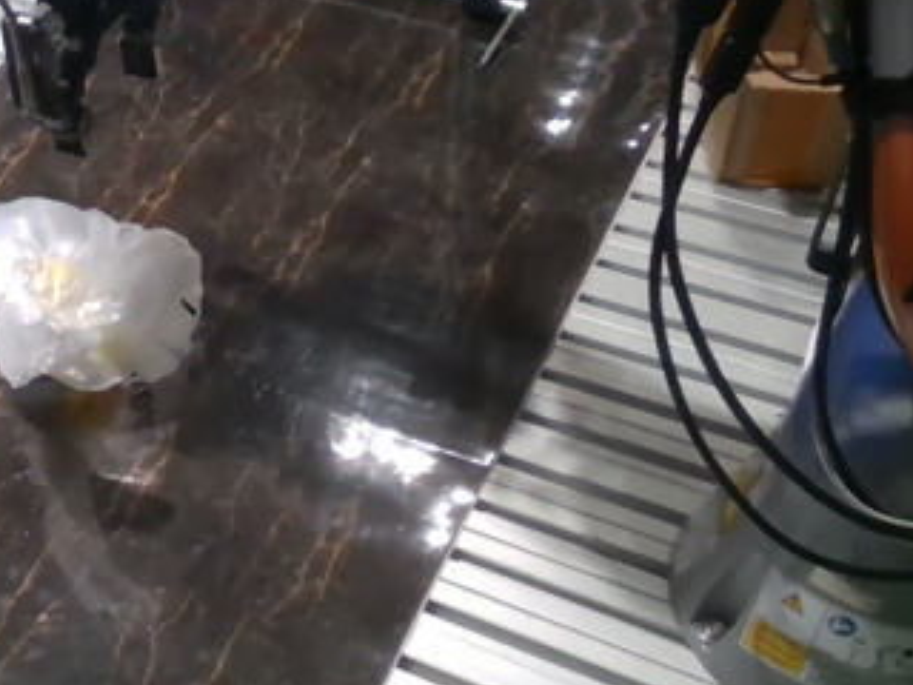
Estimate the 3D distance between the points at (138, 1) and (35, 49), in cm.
9.7
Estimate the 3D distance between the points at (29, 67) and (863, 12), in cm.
43.4
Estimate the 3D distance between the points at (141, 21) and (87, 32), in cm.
8.3
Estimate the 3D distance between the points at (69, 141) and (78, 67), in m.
0.05
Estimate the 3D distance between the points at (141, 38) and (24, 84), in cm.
11.2
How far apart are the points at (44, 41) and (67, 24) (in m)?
0.03
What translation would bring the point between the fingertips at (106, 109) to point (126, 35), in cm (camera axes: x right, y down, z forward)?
1.2, -4.9, 0.7
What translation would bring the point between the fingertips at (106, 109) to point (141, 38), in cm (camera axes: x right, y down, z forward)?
2.2, -4.6, 0.3
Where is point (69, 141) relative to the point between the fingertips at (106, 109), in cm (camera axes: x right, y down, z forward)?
-1.7, 2.8, -4.2
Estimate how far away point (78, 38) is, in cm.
76.4
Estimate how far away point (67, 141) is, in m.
0.79
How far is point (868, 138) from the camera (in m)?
0.51
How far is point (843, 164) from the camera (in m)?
0.54
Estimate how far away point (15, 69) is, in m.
0.74
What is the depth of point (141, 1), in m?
0.80
